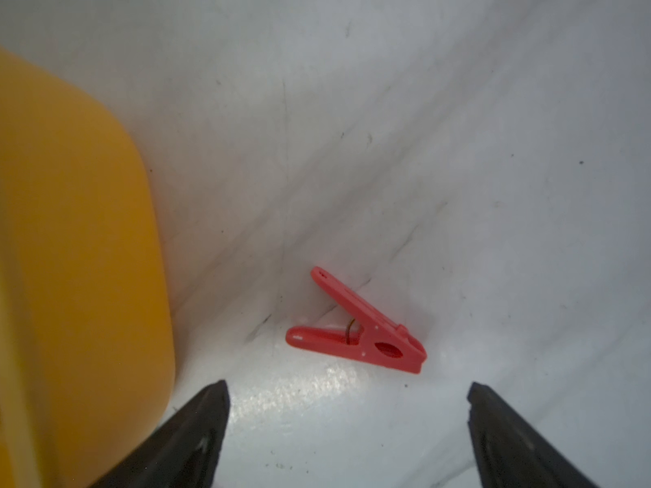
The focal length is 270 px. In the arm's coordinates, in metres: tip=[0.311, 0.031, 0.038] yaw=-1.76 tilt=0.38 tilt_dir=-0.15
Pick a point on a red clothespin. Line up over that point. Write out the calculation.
Red clothespin: pixel (381, 344)
Going straight down, the gripper lands at: (352, 364)
Error right in the picture ≈ 0.011 m
Error up in the picture ≈ 0.011 m
Picture right, in the arm's axes = (cos(yaw), sin(yaw)) = (cos(-1.76), sin(-1.76)) = (-0.188, -0.982)
Picture up, in the arm's axes = (-sin(yaw), cos(yaw)) = (0.982, -0.188)
Move = error right × picture right + error up × picture up = 0.011 × (-0.188, -0.982) + 0.011 × (0.982, -0.188) = (0.009, -0.013) m
Target = tip + move = (0.311, 0.031) + (0.009, -0.013) = (0.320, 0.018) m
Distance to move = √(0.009² + (-0.013)²) = 0.016 m
Already lined up (within 0.02 m)? 0.016 < 0.02, so yes
